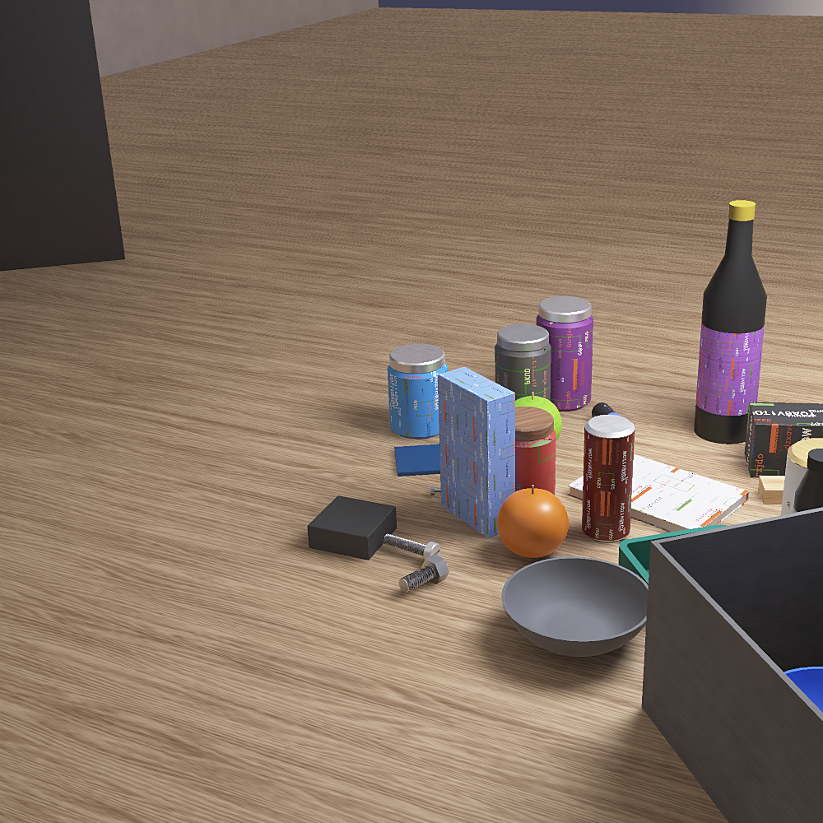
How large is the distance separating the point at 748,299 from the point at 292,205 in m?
1.423

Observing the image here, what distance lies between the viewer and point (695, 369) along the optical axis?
1.747 meters

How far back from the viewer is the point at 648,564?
4.123ft

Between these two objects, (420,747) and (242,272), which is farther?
(242,272)

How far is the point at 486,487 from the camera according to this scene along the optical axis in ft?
4.296

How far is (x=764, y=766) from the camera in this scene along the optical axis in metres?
0.866

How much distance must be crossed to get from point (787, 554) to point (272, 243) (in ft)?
5.120

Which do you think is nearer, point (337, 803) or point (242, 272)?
point (337, 803)

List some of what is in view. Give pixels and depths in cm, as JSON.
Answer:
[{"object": "book", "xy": [676, 497], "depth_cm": 137.7}]

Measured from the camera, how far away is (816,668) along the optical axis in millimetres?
977

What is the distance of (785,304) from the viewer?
197.6 cm

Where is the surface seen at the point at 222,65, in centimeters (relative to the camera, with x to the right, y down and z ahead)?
(-71.5, -131.1, 455.4)

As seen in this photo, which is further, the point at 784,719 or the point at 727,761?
the point at 727,761

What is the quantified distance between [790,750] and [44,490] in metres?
0.973

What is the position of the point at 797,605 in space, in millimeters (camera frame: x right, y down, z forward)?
(341, 171, 1063)

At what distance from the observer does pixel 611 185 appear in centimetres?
271.8

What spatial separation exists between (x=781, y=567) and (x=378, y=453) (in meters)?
0.620

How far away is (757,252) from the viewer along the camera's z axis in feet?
7.337
